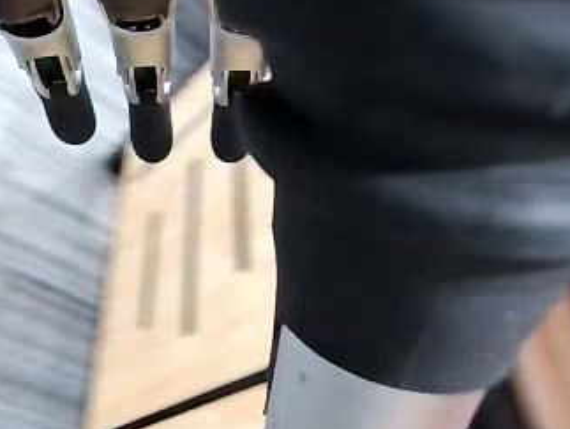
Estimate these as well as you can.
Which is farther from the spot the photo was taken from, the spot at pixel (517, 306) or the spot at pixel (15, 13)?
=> the spot at pixel (15, 13)
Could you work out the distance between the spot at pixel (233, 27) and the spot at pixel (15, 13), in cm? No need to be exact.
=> 6 cm
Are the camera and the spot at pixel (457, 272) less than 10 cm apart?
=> yes
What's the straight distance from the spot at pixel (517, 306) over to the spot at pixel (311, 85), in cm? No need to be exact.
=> 4 cm
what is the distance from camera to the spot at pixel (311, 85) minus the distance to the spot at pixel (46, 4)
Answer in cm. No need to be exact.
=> -4 cm
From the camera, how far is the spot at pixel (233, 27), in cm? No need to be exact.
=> 8 cm
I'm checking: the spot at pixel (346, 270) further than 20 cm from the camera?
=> no
